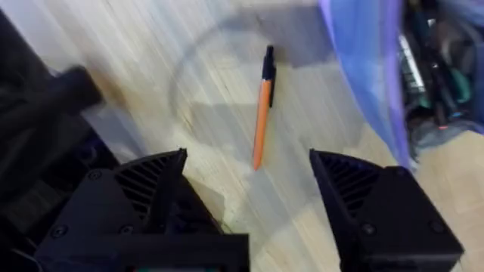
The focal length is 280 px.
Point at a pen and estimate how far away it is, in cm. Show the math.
Location: (262, 113)
Edges: (257, 169), (272, 46)
Size in pixels = √((272 - 257)² + (169 - 46)²) = 124 px
True size ≈ 14.4 cm
Depth = focal length · true size / size in pixels = 280 · 14.4 / 124 = 32.5 cm
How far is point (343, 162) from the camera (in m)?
0.160
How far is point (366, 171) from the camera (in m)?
0.149
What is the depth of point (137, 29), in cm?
28.8
